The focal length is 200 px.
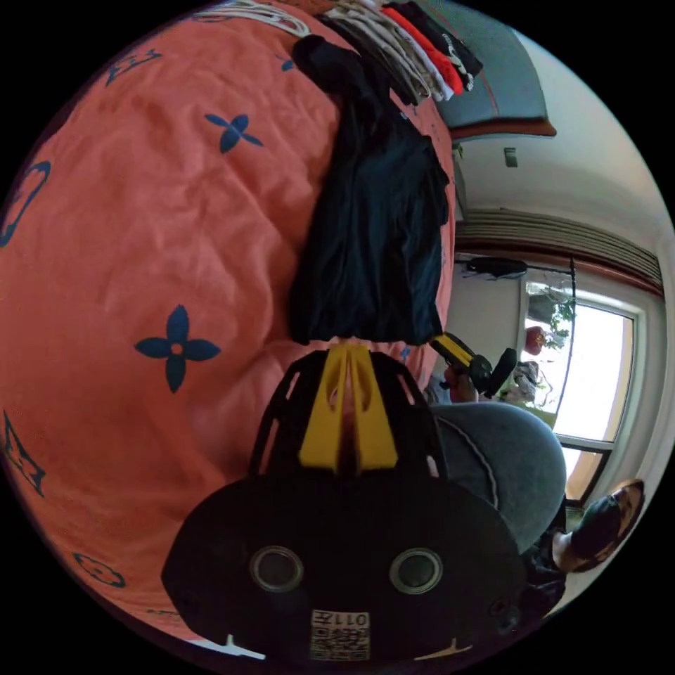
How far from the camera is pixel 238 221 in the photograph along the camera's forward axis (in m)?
0.10

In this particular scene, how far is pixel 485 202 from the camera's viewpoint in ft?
3.38

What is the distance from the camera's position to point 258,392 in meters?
0.14

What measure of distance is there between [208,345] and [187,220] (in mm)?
76

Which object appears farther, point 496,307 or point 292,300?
point 496,307

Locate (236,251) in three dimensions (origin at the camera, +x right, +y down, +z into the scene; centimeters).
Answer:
(-6.5, -5.7, 10.7)

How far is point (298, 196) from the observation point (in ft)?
0.43

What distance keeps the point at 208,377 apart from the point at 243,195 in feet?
0.39

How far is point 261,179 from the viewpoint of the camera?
10.4 centimetres

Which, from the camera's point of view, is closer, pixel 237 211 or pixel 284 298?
pixel 237 211

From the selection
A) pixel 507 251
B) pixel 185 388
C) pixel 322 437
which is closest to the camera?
pixel 322 437

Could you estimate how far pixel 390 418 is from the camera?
76mm

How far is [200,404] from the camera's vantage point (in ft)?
0.34

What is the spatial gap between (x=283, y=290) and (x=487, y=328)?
5.024 ft

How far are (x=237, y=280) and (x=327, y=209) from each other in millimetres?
96

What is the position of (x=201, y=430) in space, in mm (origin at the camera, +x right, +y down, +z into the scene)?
(-90, 58, 103)

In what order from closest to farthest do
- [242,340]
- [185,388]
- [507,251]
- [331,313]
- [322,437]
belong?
[322,437], [185,388], [242,340], [331,313], [507,251]

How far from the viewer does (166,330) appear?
0.277 feet

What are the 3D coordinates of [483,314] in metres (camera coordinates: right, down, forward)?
(1.048, -0.201, 1.208)

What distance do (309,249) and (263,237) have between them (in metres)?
0.04

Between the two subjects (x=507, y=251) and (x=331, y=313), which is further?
(x=507, y=251)

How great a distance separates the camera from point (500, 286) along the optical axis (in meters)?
1.10

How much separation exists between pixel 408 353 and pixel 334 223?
0.27 m
